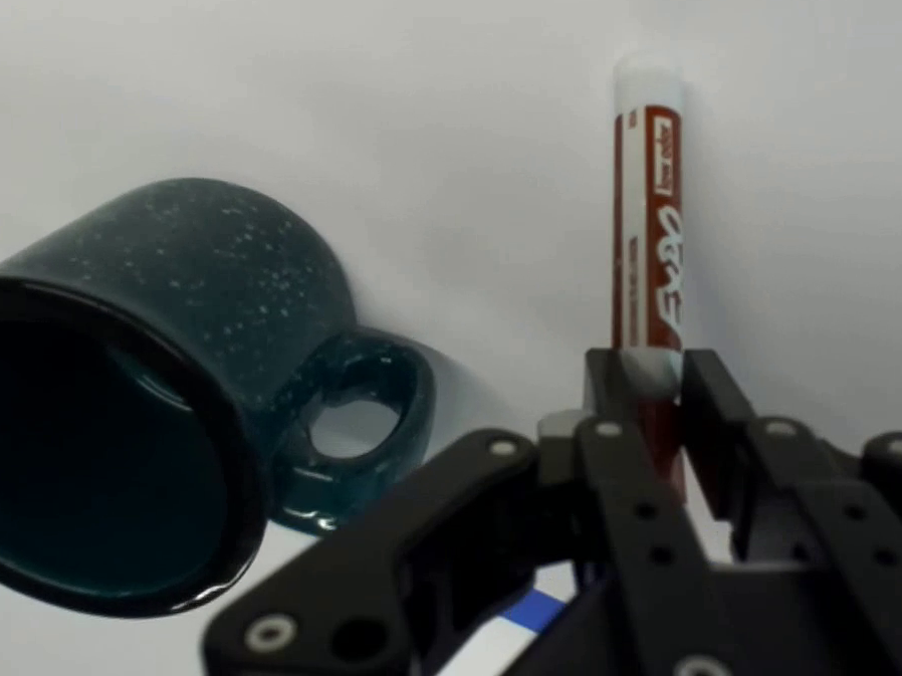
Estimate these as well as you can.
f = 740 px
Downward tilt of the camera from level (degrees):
59
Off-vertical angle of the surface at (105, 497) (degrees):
4
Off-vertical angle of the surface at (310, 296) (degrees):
1
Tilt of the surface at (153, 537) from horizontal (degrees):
83
